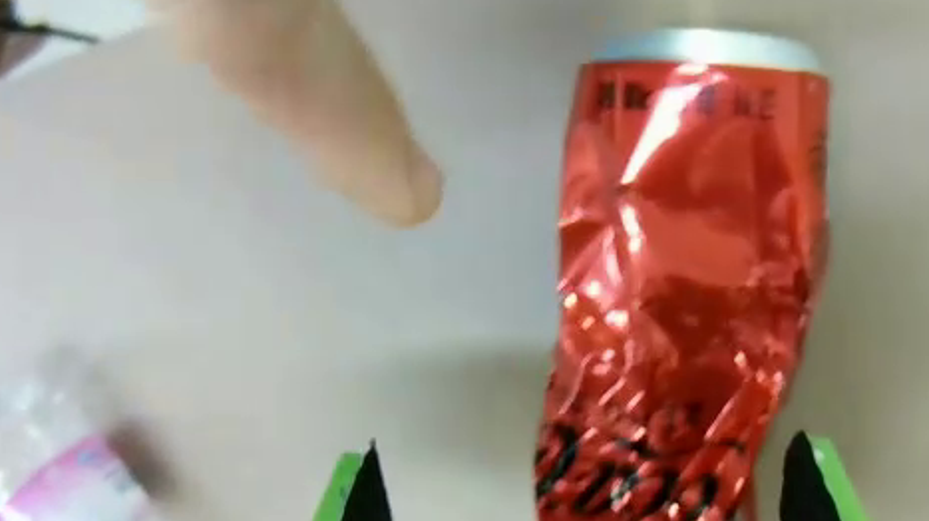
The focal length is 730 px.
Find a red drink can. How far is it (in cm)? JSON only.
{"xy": [687, 354], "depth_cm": 13.2}
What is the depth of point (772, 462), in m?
0.176
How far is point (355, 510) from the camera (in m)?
0.121
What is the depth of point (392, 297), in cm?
19.2
